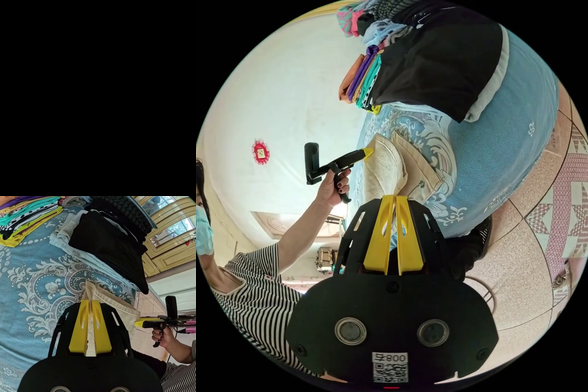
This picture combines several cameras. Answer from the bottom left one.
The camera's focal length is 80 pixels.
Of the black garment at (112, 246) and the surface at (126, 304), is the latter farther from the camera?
yes
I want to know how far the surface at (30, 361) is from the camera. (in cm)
Looks like 15.7 centimeters.
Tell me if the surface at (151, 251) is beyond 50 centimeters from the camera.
yes
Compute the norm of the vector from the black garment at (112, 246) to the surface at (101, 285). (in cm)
Best guess: 19.3 centimeters.
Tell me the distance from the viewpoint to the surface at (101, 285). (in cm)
37.4 centimeters or so.
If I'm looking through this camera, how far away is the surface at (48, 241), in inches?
Maybe 11.7 inches.
